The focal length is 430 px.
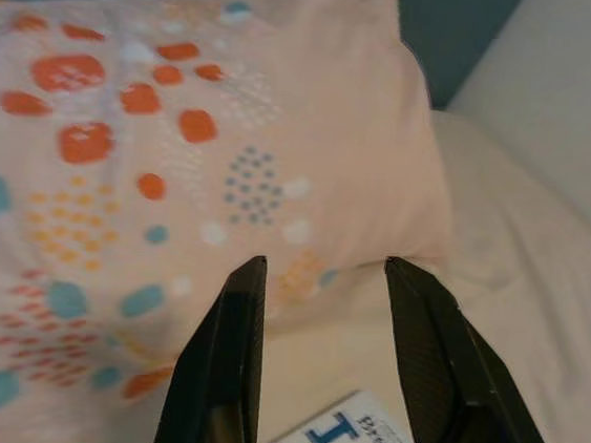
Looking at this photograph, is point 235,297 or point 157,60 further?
point 157,60

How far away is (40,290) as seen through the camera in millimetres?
227

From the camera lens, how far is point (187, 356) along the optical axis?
0.08m

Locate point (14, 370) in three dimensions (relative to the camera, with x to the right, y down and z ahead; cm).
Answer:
(-14.8, 7.8, 22.1)

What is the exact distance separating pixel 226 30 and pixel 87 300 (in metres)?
0.26

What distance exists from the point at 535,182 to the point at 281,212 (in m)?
0.67

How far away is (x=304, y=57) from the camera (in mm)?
394

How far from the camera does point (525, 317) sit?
1.668ft

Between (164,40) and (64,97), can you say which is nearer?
(64,97)

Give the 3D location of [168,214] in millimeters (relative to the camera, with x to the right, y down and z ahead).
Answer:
(-81, -4, 271)

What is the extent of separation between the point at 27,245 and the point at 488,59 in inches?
33.55

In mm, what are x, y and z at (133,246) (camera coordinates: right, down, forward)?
(-98, 15, 256)

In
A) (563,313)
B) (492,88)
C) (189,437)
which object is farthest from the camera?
(492,88)

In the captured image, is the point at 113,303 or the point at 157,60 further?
the point at 157,60

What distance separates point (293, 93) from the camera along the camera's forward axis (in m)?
0.36

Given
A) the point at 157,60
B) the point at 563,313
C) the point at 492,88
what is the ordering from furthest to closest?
the point at 492,88 > the point at 563,313 > the point at 157,60

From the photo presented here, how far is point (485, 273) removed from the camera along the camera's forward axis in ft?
1.80

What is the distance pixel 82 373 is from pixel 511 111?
838 mm

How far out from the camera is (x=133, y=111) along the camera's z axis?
28.3 centimetres

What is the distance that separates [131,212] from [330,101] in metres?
0.21

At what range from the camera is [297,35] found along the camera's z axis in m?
0.41

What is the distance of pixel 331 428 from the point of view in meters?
0.31

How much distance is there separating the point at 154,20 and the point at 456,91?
668mm
